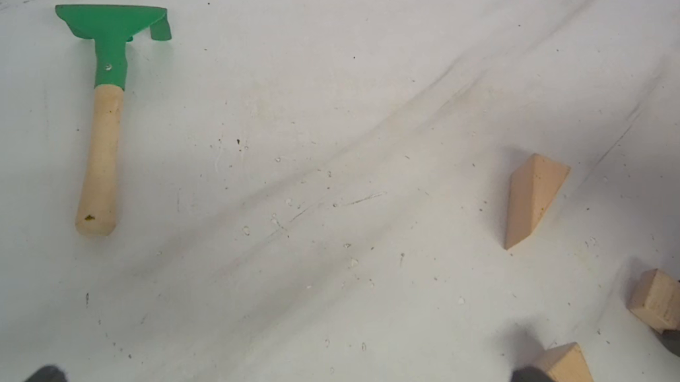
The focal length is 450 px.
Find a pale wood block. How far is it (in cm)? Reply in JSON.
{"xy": [539, 177], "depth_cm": 29.2}
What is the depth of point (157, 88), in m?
0.33
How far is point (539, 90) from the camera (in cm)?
37.2
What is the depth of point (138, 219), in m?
0.28
